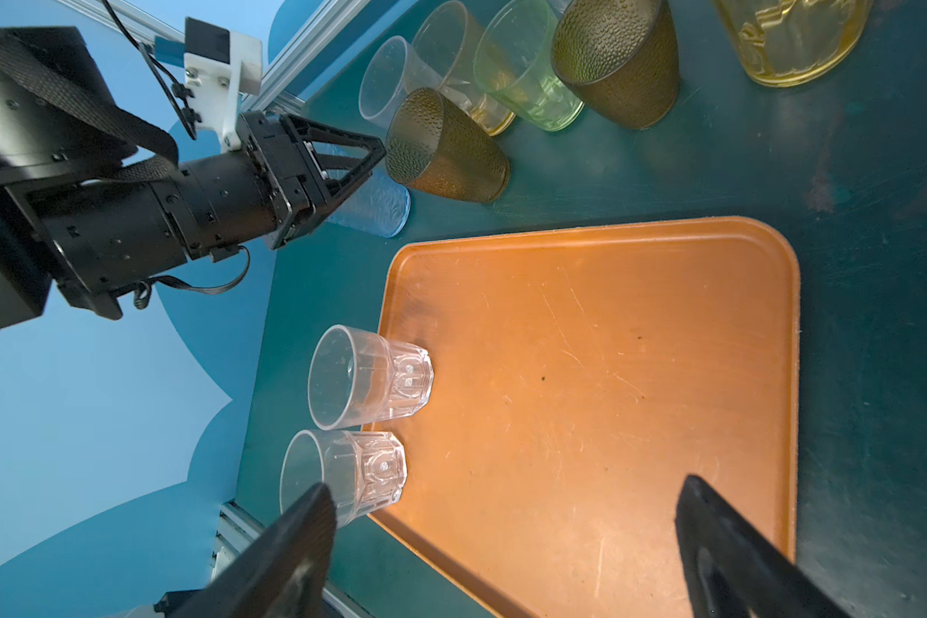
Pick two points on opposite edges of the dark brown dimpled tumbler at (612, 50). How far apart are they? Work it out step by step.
Actual span: about 7.9 cm
Opposite edges: (551, 50), (677, 50)
Apparent span = 677 - 551 = 126 px
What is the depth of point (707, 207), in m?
0.251
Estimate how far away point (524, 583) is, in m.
0.278
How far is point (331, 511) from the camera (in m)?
0.096
